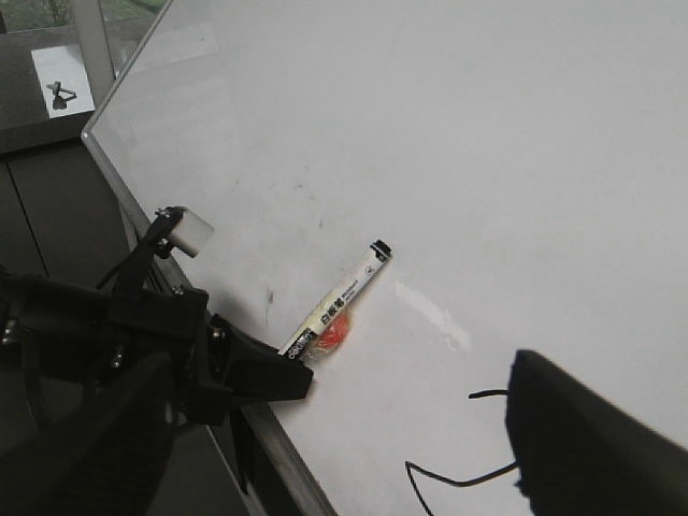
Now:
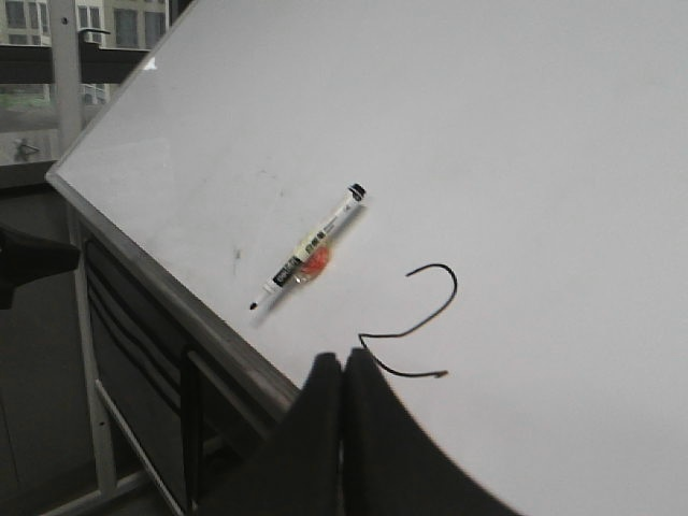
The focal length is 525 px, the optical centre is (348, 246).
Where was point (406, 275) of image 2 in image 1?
[469, 395]
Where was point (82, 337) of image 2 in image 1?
hidden
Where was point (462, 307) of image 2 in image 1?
hidden
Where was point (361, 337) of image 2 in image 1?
[409, 467]
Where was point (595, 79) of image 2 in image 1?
out of view
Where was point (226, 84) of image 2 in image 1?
[262, 48]
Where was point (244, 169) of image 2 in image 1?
[280, 178]
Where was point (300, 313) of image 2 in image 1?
[338, 404]
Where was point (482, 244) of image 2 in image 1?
hidden
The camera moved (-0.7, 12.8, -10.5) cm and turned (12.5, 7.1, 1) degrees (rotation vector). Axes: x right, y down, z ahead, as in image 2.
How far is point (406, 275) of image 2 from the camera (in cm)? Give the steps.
Same point in image 1: (469, 395)
Lens distortion: small
With the camera's turn undone = (469, 395) rotated by (-12.5, -7.1, -1) degrees = (413, 522)
Disparity in y = 522 − 275 = 247 px
Pixels from centre = 522 − 246 = 276 px
Depth = (focal length × move down − pixels from centre × move ahead) ÷ disparity = (525 × 12.8 − 276 × (-10.5)) ÷ 247 = (6720 − (-2898)) ÷ 247 = 9618 ÷ 247 = 38.9 cm
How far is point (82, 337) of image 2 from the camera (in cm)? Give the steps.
Same point in image 1: hidden, so can't triangulate
Estimated depth ≈ 107.3 cm
